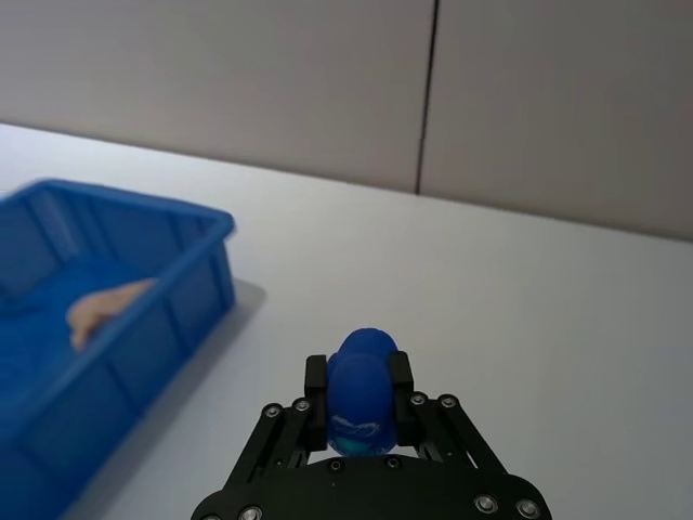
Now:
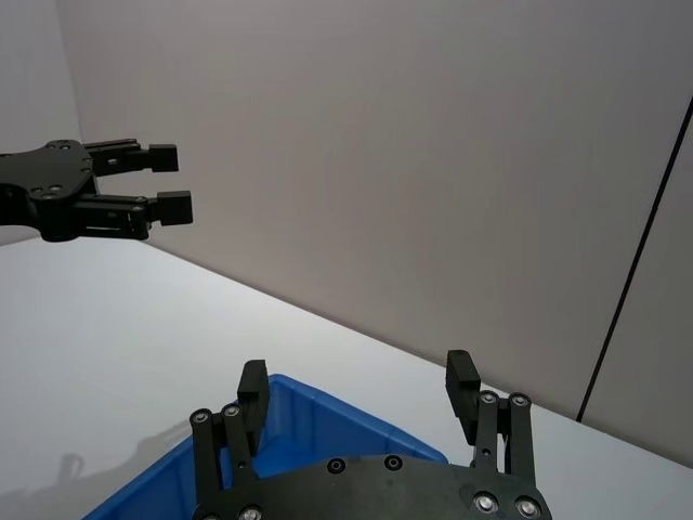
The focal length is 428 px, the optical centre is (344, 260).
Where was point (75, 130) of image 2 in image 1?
out of view
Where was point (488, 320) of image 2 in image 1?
[313, 103]
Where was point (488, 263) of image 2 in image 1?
[297, 30]
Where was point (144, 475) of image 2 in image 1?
out of view
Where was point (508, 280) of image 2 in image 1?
[320, 46]
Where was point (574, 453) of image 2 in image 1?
[405, 219]
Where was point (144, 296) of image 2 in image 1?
out of view
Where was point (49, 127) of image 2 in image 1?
out of view
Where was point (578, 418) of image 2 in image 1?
[416, 192]
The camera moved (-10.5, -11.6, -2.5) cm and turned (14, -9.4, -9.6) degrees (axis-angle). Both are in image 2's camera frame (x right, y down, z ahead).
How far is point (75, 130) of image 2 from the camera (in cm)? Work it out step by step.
In image 1: out of view, so can't triangulate
Depth by eye ≈ 80.3 cm
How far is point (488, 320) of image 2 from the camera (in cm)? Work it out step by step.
In image 1: (313, 103)
Lens distortion: small
With the camera's turn undone = (313, 103) rotated by (-14, 9.4, 9.6) degrees = (400, 216)
Shift in y = 216 - 320 = -104 px
Pixels from centre = 216 - 260 = -44 px
Depth = (focal length · move down - pixels from centre · move ahead) / shift = (428 · (-11.6) - (-44) · (-2.5)) / (-104) = (-4964.8 - 110) / (-104) = -5074.8 / (-104) = 48.8 cm
